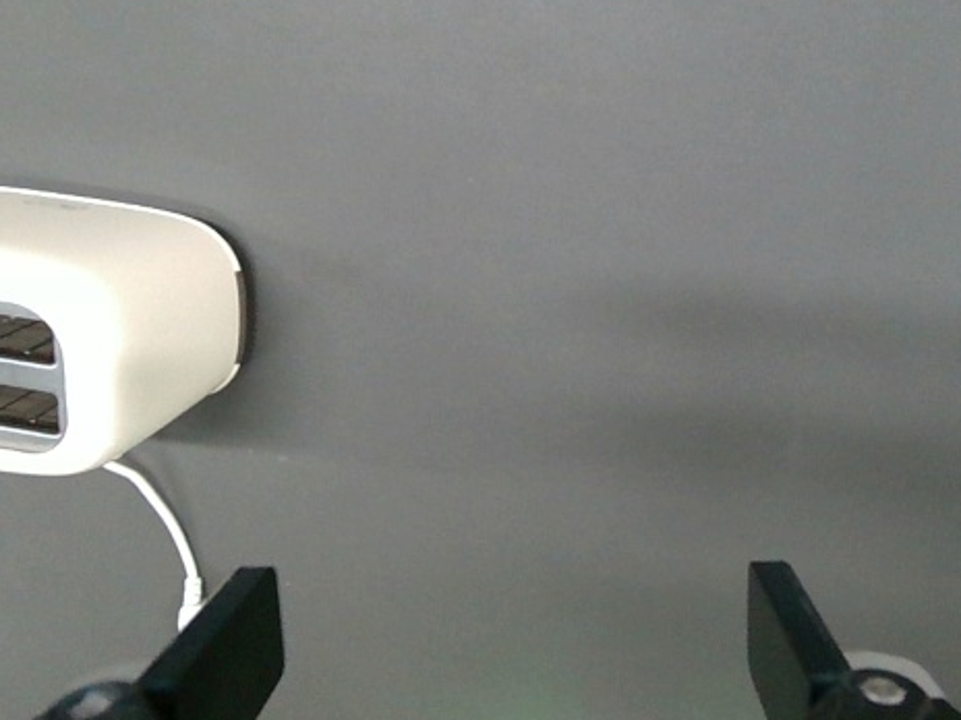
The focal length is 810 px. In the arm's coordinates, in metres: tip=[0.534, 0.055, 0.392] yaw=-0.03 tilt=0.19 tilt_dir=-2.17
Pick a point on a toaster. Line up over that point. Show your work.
Toaster: pixel (44, 350)
Where the gripper would land: (611, 261)
Error right in the image: about -0.310 m
Error up in the image: about -0.025 m
Image right, in the arm's axes = (cos(yaw), sin(yaw)) = (cos(-0.03), sin(-0.03)) = (1.000, -0.030)
Image up, in the arm's axes = (-sin(yaw), cos(yaw)) = (0.030, 1.000)
Move = error right * image right + error up * image up = -0.310 * (1.000, -0.030) + (-0.025) * (0.030, 1.000) = (-0.311, -0.016) m
New position = tip + move = (0.534, 0.055) + (-0.311, -0.016) = (0.223, 0.039) m
Length of the move = sqrt((-0.311)^2 + (-0.016)^2) = 0.311 m
Lined up before the move (within 0.02 m)? 0.311 >= 0.02, so no
